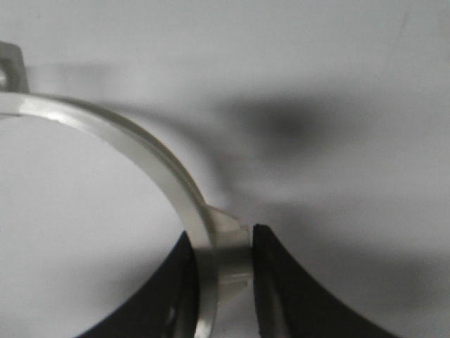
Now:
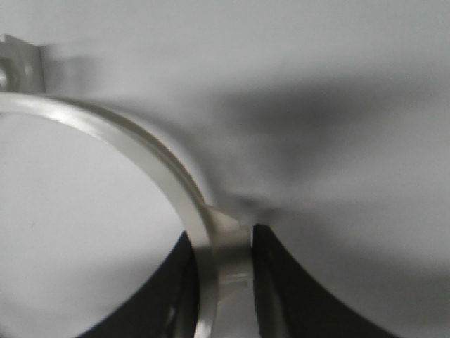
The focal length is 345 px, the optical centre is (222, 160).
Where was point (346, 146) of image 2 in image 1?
[291, 171]
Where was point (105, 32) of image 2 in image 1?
[75, 56]
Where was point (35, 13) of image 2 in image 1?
[9, 33]
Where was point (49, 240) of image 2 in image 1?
[11, 247]
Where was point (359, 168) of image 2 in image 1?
[302, 192]
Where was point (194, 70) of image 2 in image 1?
[157, 95]
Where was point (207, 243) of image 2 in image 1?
moved
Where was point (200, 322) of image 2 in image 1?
on the gripper
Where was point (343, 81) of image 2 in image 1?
[290, 114]
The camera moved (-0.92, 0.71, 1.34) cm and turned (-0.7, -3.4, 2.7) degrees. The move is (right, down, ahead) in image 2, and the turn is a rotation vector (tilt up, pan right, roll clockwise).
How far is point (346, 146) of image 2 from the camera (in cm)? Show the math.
In image 1: (291, 171)
Lens distortion: small
Corrected for the turn = (291, 171) rotated by (0.7, 3.4, -2.7) degrees = (313, 163)
Disparity in x = 313 - 346 = -33 px
Pixels from centre = 313 - 222 = 91 px
Depth = (focal length * move right - pixels from centre * move ahead) / disparity = (345 * (-0.92) - 91 * 1.34) / (-33) = (-317.4 - 121.94) / (-33) = -439.34 / (-33) = 13.3 cm
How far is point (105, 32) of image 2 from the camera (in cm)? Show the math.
In image 1: (75, 56)
Lens distortion: small
Corrected for the turn = (75, 56) rotated by (0.7, 3.4, -2.7) degrees = (93, 60)
Disparity in y = 60 - 32 = 28 px
Pixels from centre = 60 - 160 = -100 px
Depth = (focal length * move down - pixels from centre * move ahead) / disparity = (345 * 0.71 - (-100) * 1.34) / 28 = (244.95 - (-134)) / 28 = 378.95 / 28 = 13.5 cm
